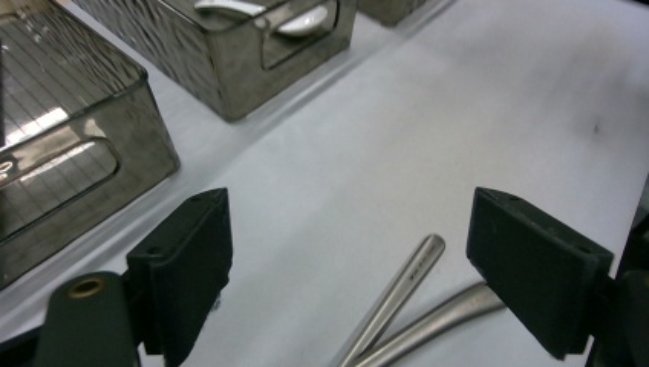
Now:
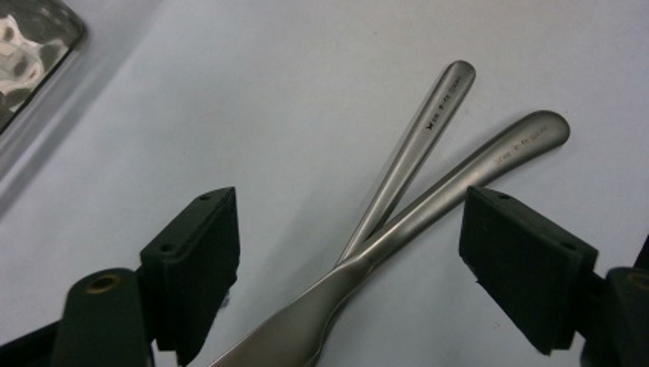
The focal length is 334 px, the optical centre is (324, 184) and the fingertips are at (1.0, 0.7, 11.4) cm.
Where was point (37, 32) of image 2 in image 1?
[149, 164]
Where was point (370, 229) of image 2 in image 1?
[360, 350]
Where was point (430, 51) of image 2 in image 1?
[415, 223]
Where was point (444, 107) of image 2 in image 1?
[423, 265]
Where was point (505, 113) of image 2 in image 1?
[466, 277]
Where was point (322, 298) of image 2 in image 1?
out of view
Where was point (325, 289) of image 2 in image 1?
out of view
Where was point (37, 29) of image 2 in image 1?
[150, 162]
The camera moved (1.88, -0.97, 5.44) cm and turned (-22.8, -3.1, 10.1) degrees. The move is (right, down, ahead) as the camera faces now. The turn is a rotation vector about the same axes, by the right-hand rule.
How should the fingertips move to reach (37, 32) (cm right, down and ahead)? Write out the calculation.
In image 1: (149, 164)
Lens distortion: small
With the camera's turn undone = (149, 164) rotated by (22.8, 3.1, -10.1) degrees = (144, 56)
Shift in x = 144 − 37 = 107 px
Pixels from centre = 144 − 324 = -180 px
Depth = (focal length × move right − pixels from centre × move ahead) ÷ shift = (334 × 1.88 − (-180) × 5.44) ÷ 107 = (627.92 − (-979.2)) ÷ 107 = 1607.12 ÷ 107 = 15.0 cm
Right of the camera = (x − centre x) × depth ÷ focal length = (37 − 324) × 15.0 ÷ 334 = -12.9 cm
Down from the camera = (y − centre y) × depth ÷ focal length = (32 − 184) × 15.0 ÷ 334 = -6.8 cm
Offset = (right, down, depth) − fingertips = (-12.9, -6.8, 15.0) − (1.0, 0.7, 11.4) = (-13.9, -7.5, 3.6) cm
Is that point where the fingertips would close? no
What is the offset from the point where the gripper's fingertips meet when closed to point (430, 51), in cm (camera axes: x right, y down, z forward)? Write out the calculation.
In image 1: (415, 223)
Lens distortion: small, but the parallax is too slight for a reliable depth
Estimated depth ≈ 15.4 cm
Right of the camera = (x − centre x) × depth ÷ focal length = (430 − 324) × 15.4 ÷ 334 = 4.9 cm
Down from the camera = (y − centre y) × depth ÷ focal length = (51 − 184) × 15.4 ÷ 334 = -6.1 cm
Offset = (right, down, depth) − fingertips = (4.9, -6.1, 15.4) − (1.0, 0.7, 11.4) = (3.9, -6.8, 4.0) cm
Is that point where the fingertips would close? no
